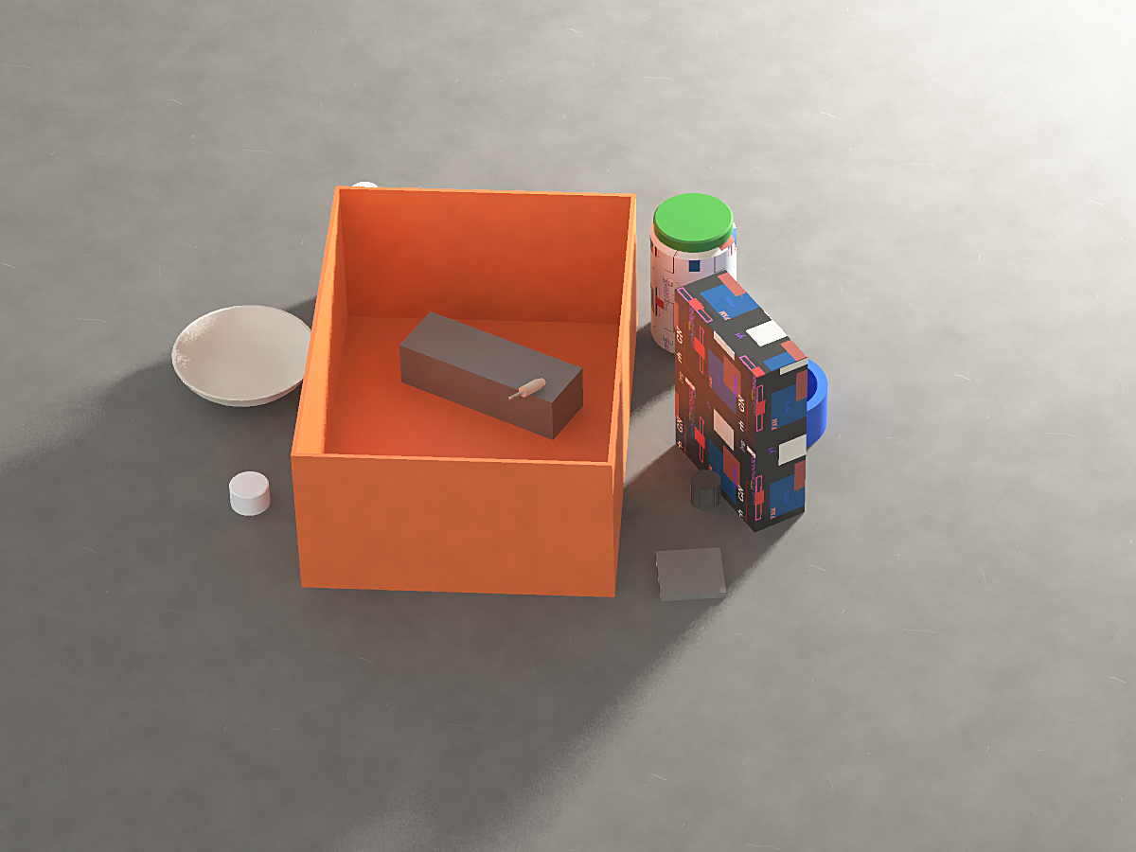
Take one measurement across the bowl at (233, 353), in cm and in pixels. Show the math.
Physical size ≈ 13.3 cm
Edge pixels: (174, 344), (305, 365)
Size in the image = sqrt((305 - 174)^2 + (365 - 344)^2) = 133 px
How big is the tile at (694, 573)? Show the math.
Physical size ≈ 6.2 cm
Edge pixels: (658, 576), (722, 572)
Size in the image = sqrt((722 - 658)^2 + (576 - 572)^2) = 64 px
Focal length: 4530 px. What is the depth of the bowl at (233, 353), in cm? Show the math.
Distance = focal length * physical size / size in the image = 4530 * 13.3 / 133 = 453.0 cm
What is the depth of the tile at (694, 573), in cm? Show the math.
Distance = focal length * physical size / size in the image = 4530 * 6.2 / 64 = 438.8 cm
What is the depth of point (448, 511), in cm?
425.1
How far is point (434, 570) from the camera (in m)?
4.303
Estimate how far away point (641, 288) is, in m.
4.650
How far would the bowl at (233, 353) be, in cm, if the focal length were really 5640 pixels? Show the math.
Distance = focal length * physical size / size in the image = 5640 * 13.3 / 133 = 564.0 cm
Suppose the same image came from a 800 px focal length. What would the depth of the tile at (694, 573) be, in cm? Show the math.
Distance = focal length * physical size / size in the image = 800 * 6.2 / 64 = 77.5 cm
